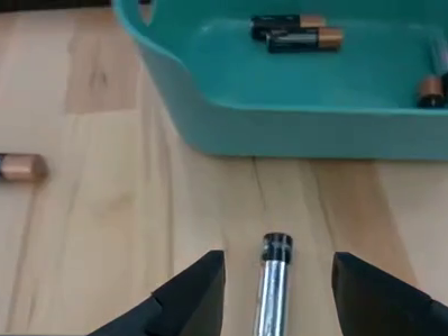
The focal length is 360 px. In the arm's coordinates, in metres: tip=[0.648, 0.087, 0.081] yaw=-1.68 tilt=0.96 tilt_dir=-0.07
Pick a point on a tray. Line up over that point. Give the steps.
Tray: at (337, 112)
Where the gripper would land: (281, 323)
Error right in the picture ≈ 0.027 m
Error up in the picture ≈ 0.073 m
Picture right, in the arm's axes = (cos(yaw), sin(yaw)) = (cos(-1.68), sin(-1.68)) = (-0.109, -0.994)
Picture up, in the arm's axes = (-sin(yaw), cos(yaw)) = (0.994, -0.109)
Move = error right × picture right + error up × picture up = 0.027 × (-0.109, -0.994) + 0.073 × (0.994, -0.109) = (0.070, -0.035) m
Goal = tip + move = (0.648, 0.087) + (0.070, -0.035) = (0.718, 0.052) m
Distance to move = √(0.070² + (-0.035)²) = 0.078 m
Lined up before moving (within 0.02 m)? 0.078 ≥ 0.02, so no
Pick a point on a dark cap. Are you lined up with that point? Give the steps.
Dark cap: at (276, 247)
Where the gripper would land: (281, 323)
Error right in the picture ≈ -0.001 m
Error up in the picture ≈ 0.033 m
Picture right, in the arm's axes = (cos(yaw), sin(yaw)) = (cos(-1.68), sin(-1.68)) = (-0.109, -0.994)
Picture up, in the arm's axes = (-sin(yaw), cos(yaw)) = (0.994, -0.109)
Move = error right × picture right + error up × picture up = -0.001 × (-0.109, -0.994) + 0.033 × (0.994, -0.109) = (0.033, -0.003) m
Goal = tip + move = (0.648, 0.087) + (0.033, -0.003) = (0.681, 0.084) m
Distance to move = √(0.033² + (-0.003)²) = 0.033 m
Lined up (within 0.02 m)? 0.033 ≥ 0.02, so no
